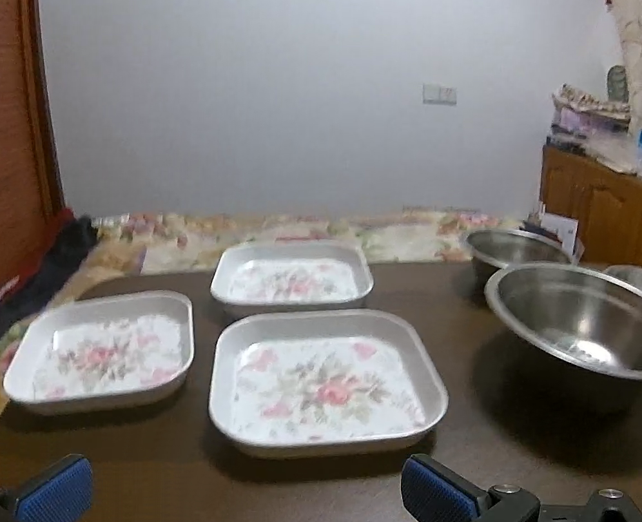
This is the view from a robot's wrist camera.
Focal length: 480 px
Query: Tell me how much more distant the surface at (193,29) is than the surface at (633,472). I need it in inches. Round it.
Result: 65 in.
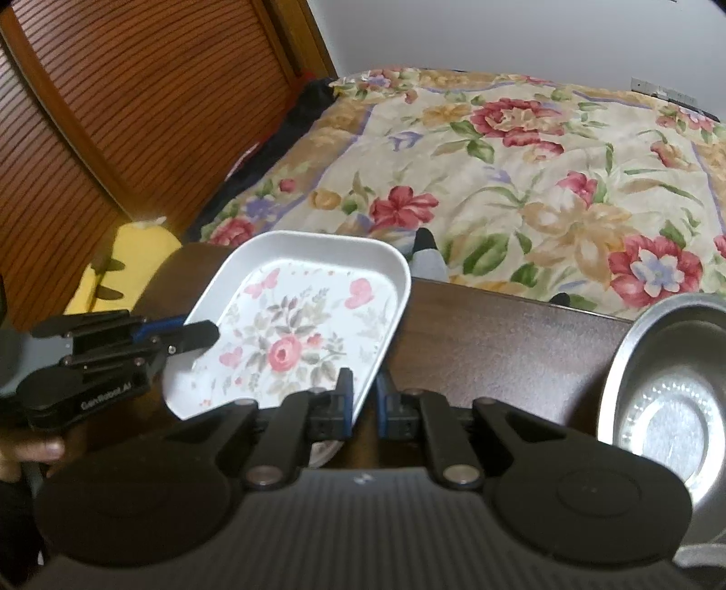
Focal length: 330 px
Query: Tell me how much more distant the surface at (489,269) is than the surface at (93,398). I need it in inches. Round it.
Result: 15 in.
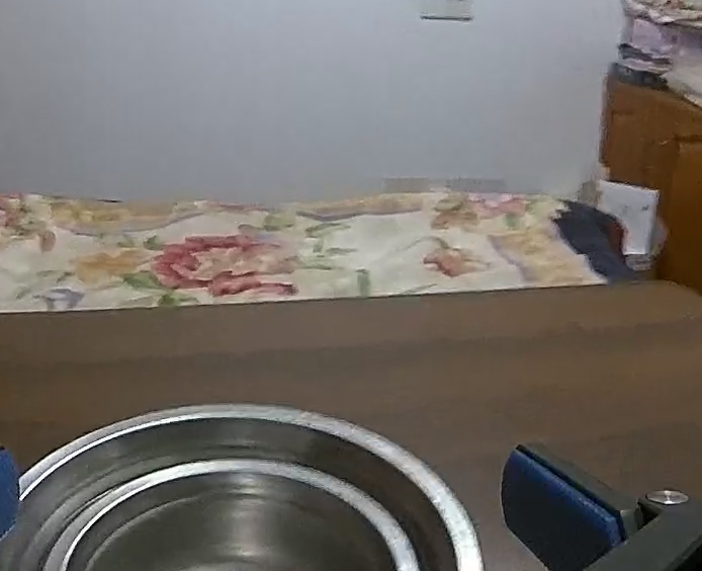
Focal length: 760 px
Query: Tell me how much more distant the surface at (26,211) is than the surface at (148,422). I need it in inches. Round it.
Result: 44 in.
